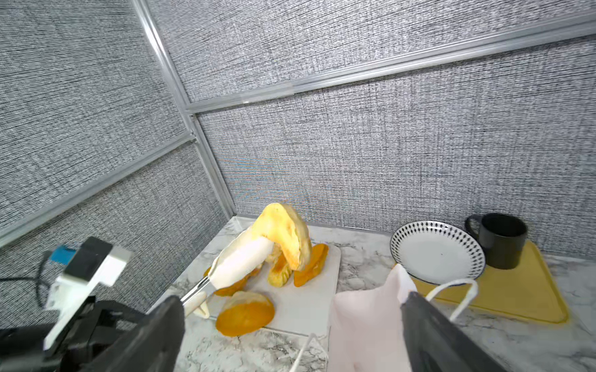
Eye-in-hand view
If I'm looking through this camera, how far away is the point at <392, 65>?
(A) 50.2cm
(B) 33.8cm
A
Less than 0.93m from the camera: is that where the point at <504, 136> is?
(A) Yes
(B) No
A
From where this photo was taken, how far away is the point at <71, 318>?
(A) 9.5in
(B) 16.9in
A
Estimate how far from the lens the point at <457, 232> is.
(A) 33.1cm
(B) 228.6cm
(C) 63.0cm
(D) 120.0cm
C
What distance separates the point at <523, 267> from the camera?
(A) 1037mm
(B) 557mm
B
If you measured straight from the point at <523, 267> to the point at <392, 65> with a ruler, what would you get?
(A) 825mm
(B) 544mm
B
